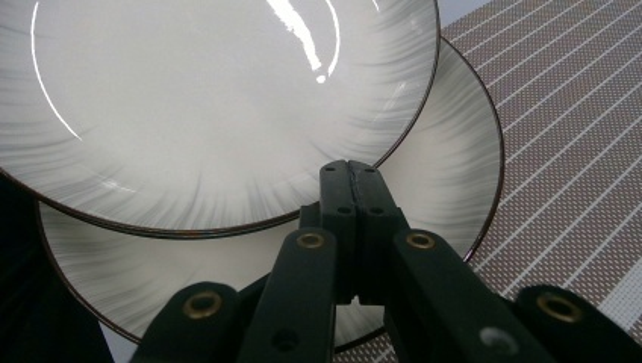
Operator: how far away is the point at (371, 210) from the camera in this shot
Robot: 8.1 cm.
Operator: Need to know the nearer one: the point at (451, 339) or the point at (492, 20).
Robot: The point at (451, 339).
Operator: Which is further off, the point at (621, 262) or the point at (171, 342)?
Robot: The point at (621, 262).
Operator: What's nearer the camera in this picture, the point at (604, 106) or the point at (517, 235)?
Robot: The point at (517, 235).
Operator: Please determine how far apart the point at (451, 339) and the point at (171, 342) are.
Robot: 4.2 cm.
